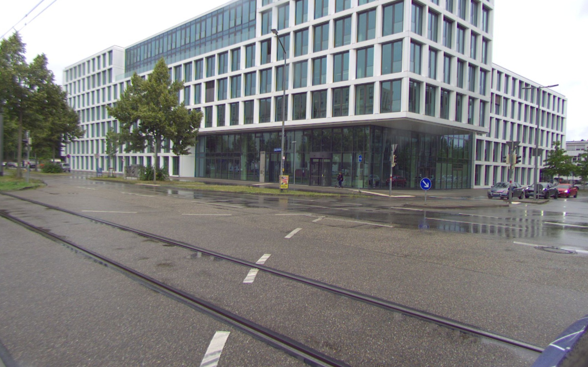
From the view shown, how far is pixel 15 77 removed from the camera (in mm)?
23074

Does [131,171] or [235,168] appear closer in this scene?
[131,171]

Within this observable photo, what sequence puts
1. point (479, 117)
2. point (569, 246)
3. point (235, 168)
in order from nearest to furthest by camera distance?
point (569, 246), point (479, 117), point (235, 168)

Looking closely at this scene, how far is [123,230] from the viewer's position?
7.48 meters

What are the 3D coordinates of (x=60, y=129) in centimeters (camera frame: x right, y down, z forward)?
(-3512, -787, 5082)

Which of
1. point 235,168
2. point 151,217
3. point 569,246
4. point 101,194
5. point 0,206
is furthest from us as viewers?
point 235,168

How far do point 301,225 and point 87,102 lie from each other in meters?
82.9

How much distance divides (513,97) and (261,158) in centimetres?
4096

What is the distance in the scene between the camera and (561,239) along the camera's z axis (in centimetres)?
927

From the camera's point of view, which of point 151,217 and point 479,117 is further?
point 479,117

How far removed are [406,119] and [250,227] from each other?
86.8 feet

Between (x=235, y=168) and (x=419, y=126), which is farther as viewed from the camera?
(x=235, y=168)

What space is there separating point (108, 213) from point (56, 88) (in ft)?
71.2

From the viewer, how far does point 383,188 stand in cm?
3678

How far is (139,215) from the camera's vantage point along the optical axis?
33.2 ft

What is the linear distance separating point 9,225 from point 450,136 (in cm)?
4569

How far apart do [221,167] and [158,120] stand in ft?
65.4

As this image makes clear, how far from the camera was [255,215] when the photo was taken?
36.6 ft

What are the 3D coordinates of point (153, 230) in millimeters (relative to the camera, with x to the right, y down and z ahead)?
(-3087, 994, 7572)

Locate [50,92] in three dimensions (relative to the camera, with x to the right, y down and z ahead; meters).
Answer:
(-18.35, -6.62, 25.35)

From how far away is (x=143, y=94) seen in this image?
32341 millimetres

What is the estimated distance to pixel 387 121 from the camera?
33.2 meters

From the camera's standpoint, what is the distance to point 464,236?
9094 mm
